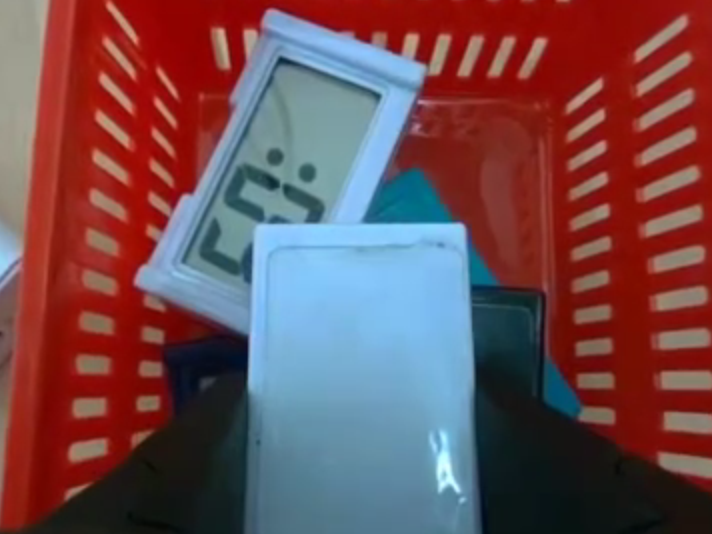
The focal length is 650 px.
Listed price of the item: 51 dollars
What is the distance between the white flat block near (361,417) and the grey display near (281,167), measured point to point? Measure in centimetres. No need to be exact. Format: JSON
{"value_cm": 5}

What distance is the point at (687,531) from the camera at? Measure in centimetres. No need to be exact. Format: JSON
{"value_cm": 6}

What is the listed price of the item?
51 dollars

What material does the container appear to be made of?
Plastic, by appearance

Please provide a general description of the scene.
The view looks down into a red basket with slotted sides that holds several small items. A white-framed device with a grey screen lies tilted inside, near dark items and a flat teal piece. A pale, flat rectangular object is in the foreground, between dark shapes at the bottom of the view.

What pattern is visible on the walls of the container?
The walls have rows of narrow elongated slots.

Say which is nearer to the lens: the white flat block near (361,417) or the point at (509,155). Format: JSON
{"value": "white flat block near (361,417)"}

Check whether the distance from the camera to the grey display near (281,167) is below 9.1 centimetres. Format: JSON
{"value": false}

